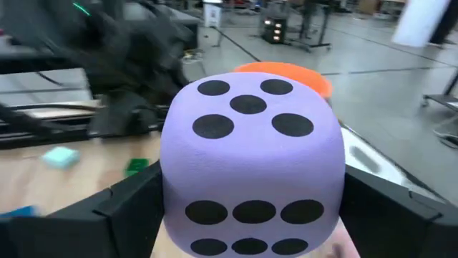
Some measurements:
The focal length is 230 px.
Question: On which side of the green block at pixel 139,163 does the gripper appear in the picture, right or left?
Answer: Right

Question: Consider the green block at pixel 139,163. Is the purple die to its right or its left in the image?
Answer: Right

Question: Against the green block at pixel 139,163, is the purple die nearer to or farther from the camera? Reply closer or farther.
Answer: Closer

